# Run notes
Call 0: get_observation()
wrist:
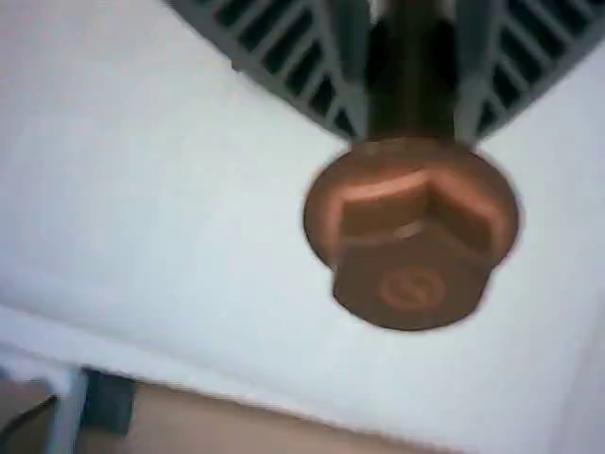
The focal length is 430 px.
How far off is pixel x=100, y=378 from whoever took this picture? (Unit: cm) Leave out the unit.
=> 28.4
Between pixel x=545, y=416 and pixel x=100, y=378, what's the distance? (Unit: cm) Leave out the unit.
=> 30.3
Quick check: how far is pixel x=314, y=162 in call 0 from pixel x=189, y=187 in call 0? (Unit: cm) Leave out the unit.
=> 8.6
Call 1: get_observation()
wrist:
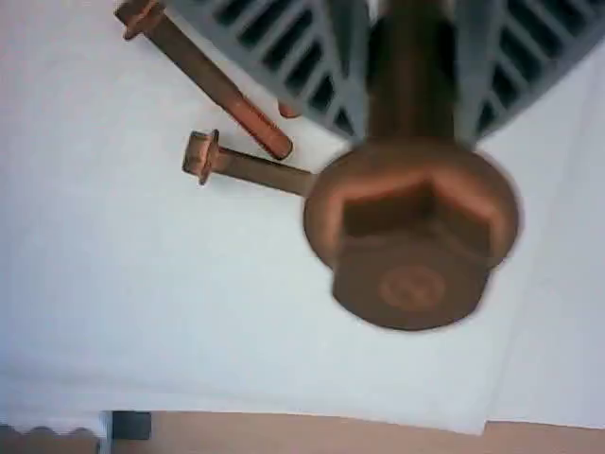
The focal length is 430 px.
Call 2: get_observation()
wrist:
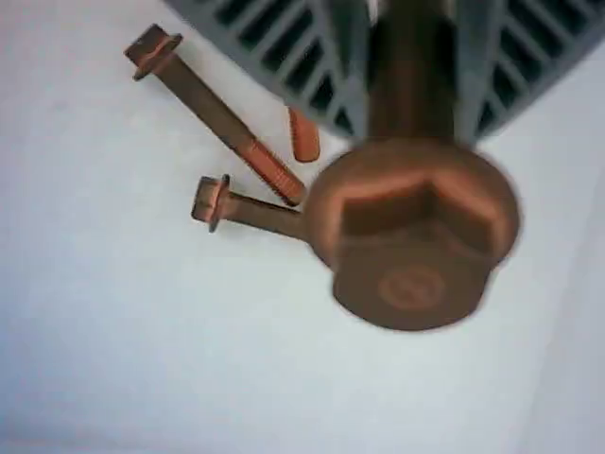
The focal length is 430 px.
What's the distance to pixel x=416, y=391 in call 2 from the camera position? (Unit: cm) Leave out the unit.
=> 28.9
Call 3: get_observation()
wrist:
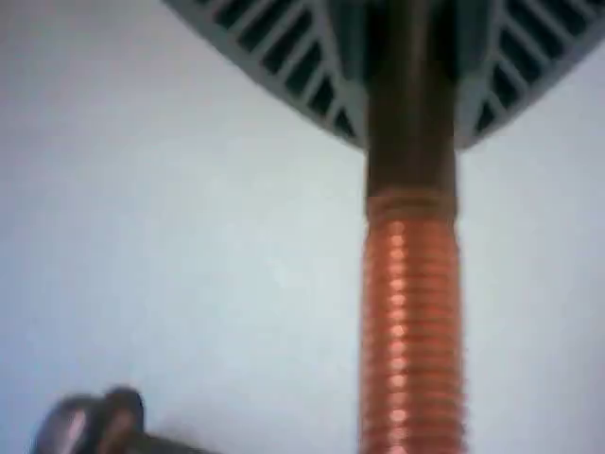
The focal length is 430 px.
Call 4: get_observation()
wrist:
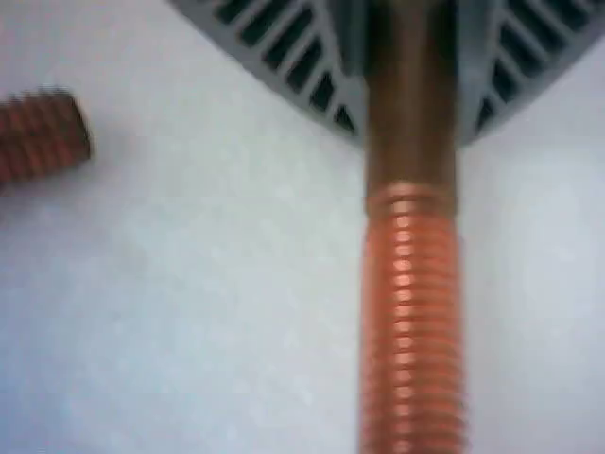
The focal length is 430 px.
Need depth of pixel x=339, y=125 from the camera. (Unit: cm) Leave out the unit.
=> 9.3
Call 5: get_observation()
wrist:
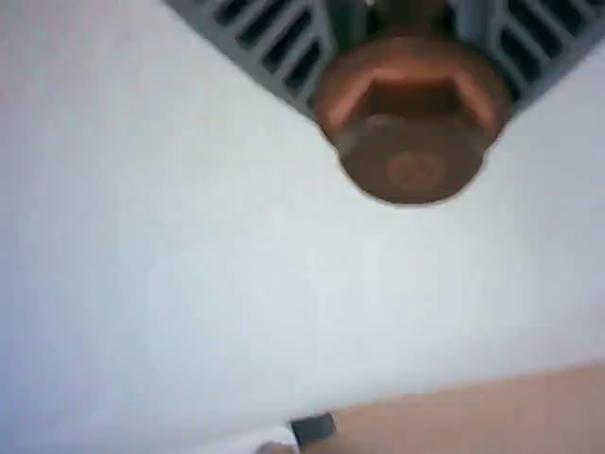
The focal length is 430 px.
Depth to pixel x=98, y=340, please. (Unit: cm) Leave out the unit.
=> 28.0
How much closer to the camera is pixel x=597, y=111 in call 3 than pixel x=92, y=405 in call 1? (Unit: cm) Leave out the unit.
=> 10.7
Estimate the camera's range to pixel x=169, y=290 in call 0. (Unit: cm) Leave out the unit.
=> 28.9
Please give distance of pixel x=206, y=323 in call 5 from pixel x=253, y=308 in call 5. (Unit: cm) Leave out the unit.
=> 3.2
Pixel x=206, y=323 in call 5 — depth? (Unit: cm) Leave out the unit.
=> 27.1
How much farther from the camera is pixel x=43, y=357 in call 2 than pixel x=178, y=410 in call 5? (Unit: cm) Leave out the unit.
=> 5.2
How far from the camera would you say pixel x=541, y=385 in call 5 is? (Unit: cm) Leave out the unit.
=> 22.7
